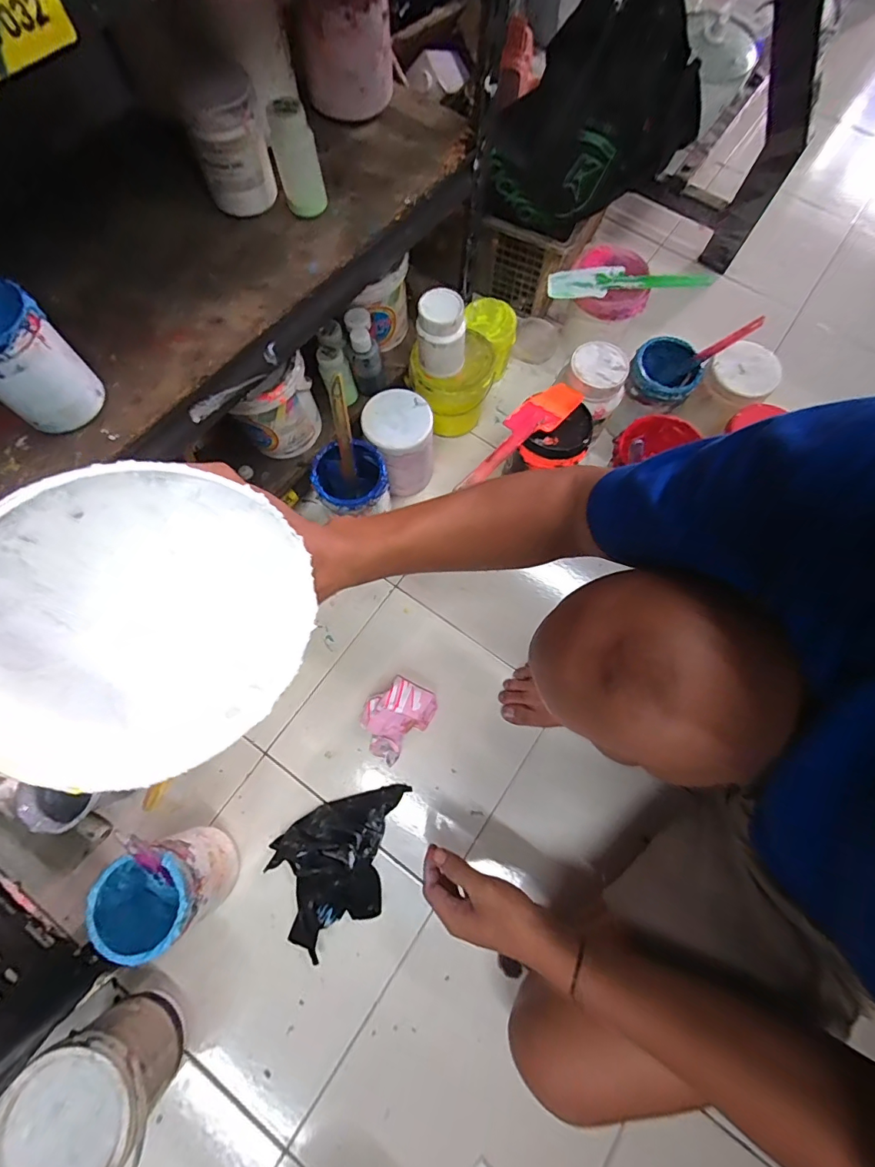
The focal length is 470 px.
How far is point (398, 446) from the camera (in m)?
0.66
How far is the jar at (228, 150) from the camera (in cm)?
47.4
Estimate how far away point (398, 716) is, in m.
0.62
